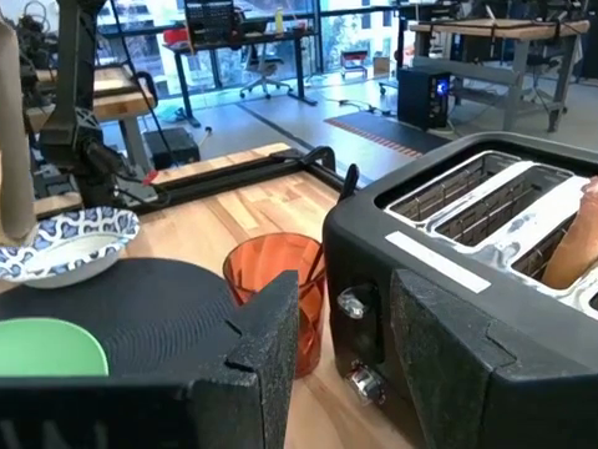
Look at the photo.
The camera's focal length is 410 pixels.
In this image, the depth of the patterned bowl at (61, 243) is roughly 600 mm.
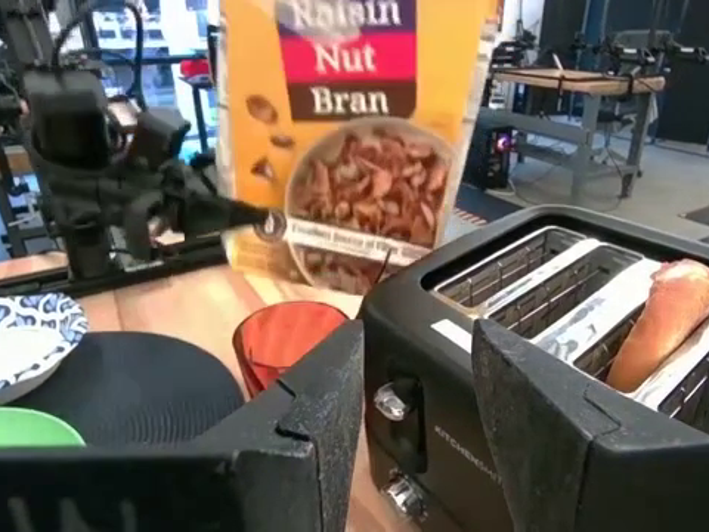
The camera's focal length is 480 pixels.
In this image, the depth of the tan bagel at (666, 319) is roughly 245 mm.
